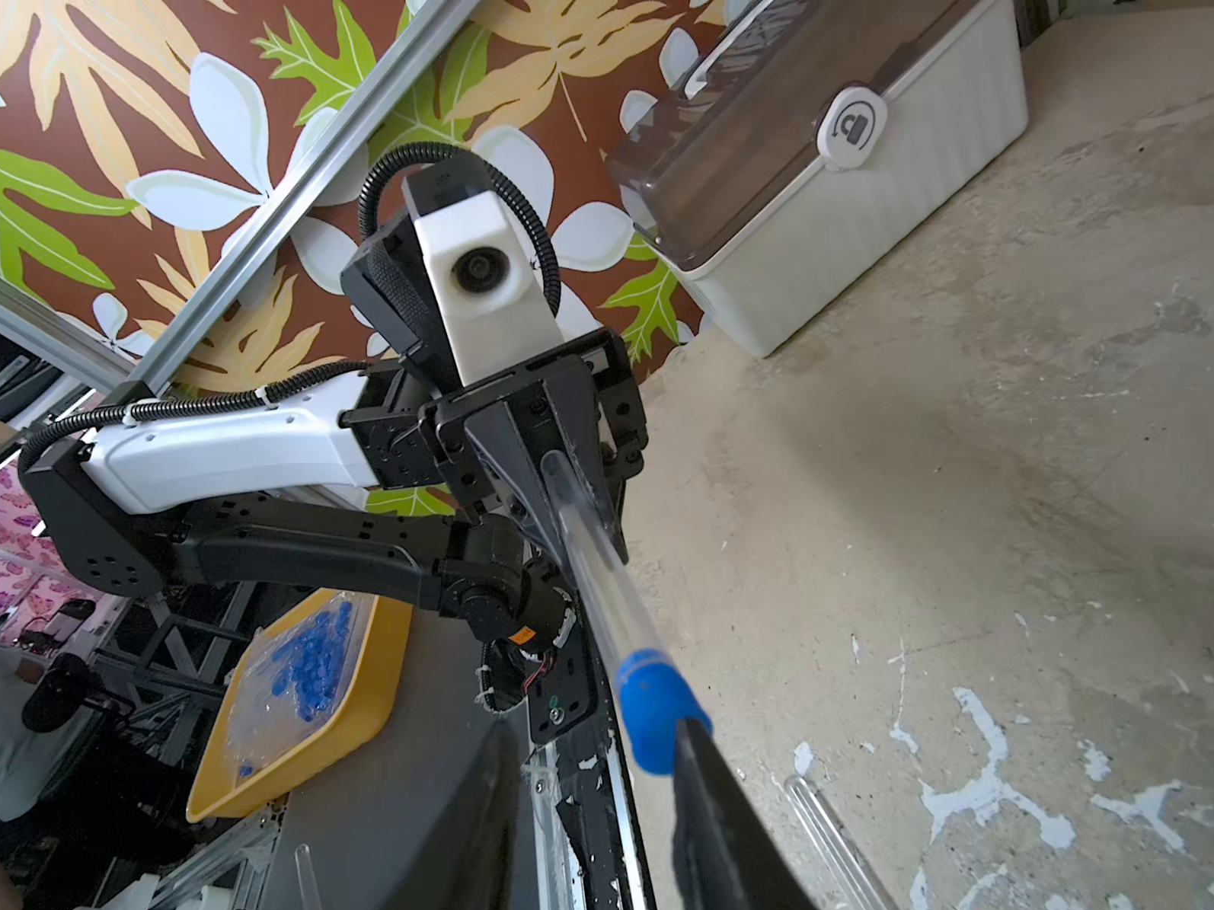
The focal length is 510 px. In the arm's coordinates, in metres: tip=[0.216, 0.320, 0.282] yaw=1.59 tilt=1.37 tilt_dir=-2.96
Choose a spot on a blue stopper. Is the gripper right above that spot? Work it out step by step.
Blue stopper: at (653, 712)
Where the gripper would land: (622, 763)
Error right in the image ~ 0.010 m
Error up in the image ~ 0.006 m
Image right, in the arm's axes = (cos(yaw), sin(yaw)) = (cos(1.59), sin(1.59)) = (-0.019, 1.000)
Image up, in the arm's axes = (-sin(yaw), cos(yaw)) = (-1.000, -0.019)
Move = error right * image right + error up * image up = 0.010 * (-0.019, 1.000) + 0.006 * (-1.000, -0.019) = (-0.006, 0.010) m
Goal = tip + move = (0.216, 0.320) + (-0.006, 0.010) = (0.210, 0.330) m
Length of the move = sqrt((-0.006)**2 + 0.010**2) = 0.012 m
Lined up (within 0.02 m)? 0.012 < 0.02, so yes
